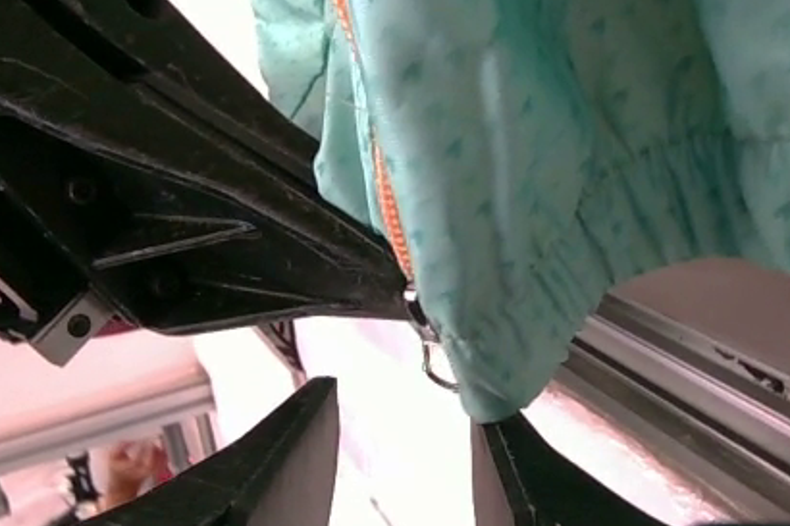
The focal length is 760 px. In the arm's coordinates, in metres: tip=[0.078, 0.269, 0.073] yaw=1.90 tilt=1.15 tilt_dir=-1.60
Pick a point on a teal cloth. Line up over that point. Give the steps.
Teal cloth: at (642, 58)
Where the gripper would land: (635, 331)
Offset right in the image: about 0.021 m
Offset up in the image: about 0.068 m
Image right, in the arm's axes = (cos(yaw), sin(yaw)) = (cos(1.90), sin(1.90)) = (-0.323, 0.946)
Image up, in the arm's axes = (-sin(yaw), cos(yaw)) = (-0.946, -0.323)
Move = offset right * image right + offset up * image up = 0.021 * (-0.323, 0.946) + 0.068 * (-0.946, -0.323) = (-0.071, -0.002) m
Target = tip + move = (0.078, 0.269) + (-0.071, -0.002) = (0.007, 0.267) m
Distance to move = sqrt((-0.071)^2 + (-0.002)^2) = 0.071 m
Already lined up (within 0.02 m)? 0.071 >= 0.02, so no
